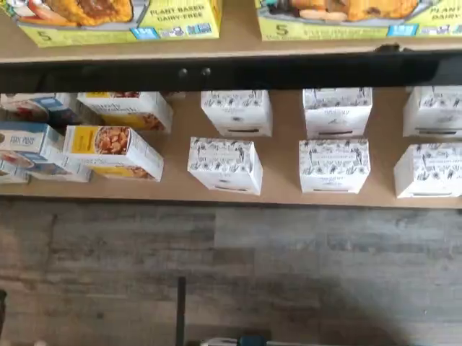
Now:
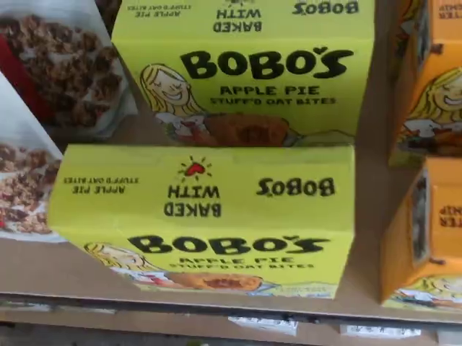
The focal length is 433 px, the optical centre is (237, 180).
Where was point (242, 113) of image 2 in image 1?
out of view
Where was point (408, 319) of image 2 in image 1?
[289, 54]
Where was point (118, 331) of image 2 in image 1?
[96, 203]
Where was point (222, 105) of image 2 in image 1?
out of view
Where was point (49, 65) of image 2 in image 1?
out of view
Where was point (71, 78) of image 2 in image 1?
out of view
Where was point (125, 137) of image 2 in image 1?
out of view
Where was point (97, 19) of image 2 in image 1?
out of view
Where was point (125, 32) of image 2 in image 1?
out of view
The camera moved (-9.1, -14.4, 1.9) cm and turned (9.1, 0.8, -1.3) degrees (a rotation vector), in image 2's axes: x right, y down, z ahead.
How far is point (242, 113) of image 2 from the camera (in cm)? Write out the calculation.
In image 1: out of view, so can't triangulate
Estimated depth ≈ 31.9 cm
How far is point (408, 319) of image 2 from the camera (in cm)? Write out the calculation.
In image 1: (289, 54)
Lens distortion: small
With the camera's turn undone = (289, 54) rotated by (-9.1, -0.8, 1.3) degrees = (283, 127)
Parallax in y = 127 - 319 = -192 px
Pixels from centre = 127 - 180 = -53 px
Depth = (focal length × move down - pixels from centre × move ahead) / parallax = (433 × (-14.4) - (-53) × 1.9) / (-192) = (-6235.2 - (-100.7)) / (-192) = -6134.5 / (-192) = 32.0 cm
